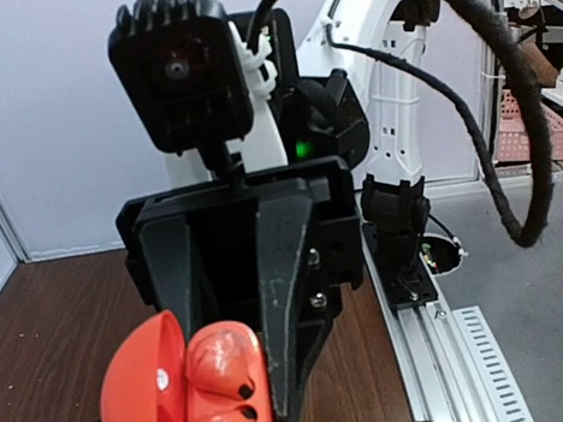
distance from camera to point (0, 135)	663 millimetres.
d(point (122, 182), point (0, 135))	280 millimetres.
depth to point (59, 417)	417 millimetres.
